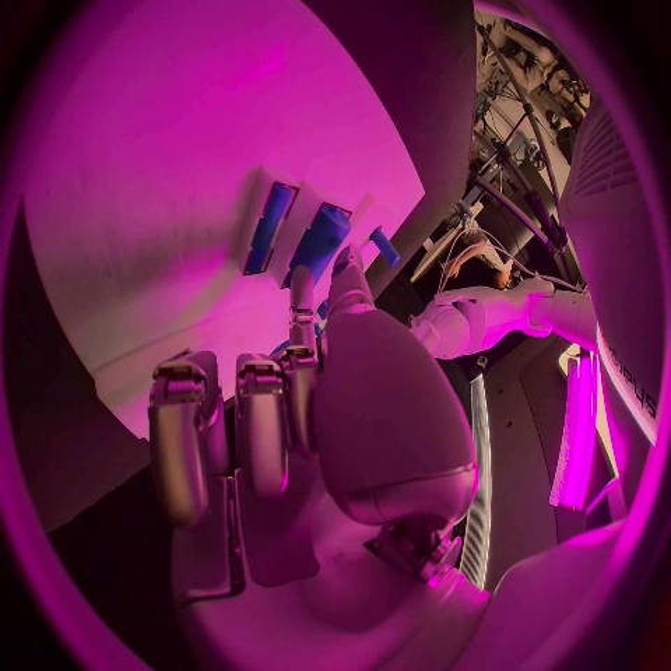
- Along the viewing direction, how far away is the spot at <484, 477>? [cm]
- 134.5 centimeters, roughly.
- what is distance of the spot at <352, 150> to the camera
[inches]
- Roughly 4.4 inches from the viewpoint.
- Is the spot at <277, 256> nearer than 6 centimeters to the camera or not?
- nope
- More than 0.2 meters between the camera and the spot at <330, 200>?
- nope
